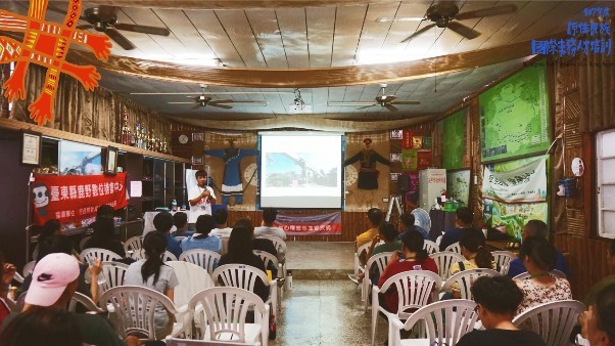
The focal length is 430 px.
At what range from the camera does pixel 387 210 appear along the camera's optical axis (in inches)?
426

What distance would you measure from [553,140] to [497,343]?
4.31 m

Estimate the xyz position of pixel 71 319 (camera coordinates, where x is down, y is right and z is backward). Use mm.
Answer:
(440, -711, -1302)

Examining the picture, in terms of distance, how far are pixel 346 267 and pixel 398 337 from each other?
4.17 metres

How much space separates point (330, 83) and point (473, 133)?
10.7 ft

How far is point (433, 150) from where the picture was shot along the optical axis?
10.6 m

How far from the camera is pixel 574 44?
15.5 ft

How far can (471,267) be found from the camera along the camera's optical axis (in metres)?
3.56

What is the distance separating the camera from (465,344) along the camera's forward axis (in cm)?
187

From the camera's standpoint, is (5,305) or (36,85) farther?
(36,85)

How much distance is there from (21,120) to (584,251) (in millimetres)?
6490

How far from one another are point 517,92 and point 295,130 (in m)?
5.89

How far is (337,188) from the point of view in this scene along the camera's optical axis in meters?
10.9

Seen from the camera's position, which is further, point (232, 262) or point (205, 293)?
point (232, 262)

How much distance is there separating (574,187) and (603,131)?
0.68 meters

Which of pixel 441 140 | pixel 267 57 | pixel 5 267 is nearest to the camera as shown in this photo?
pixel 5 267

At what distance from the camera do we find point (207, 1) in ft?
12.9

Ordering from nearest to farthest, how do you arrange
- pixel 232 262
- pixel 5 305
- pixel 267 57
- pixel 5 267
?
pixel 5 305 < pixel 5 267 < pixel 232 262 < pixel 267 57

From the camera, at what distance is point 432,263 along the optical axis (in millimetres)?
3723

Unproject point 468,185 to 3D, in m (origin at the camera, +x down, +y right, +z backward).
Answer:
(0.24, 3.05, -8.22)

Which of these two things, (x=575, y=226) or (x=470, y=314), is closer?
(x=470, y=314)

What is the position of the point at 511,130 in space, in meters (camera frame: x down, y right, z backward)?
(-0.63, 3.05, -6.48)

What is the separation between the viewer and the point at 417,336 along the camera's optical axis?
406 cm
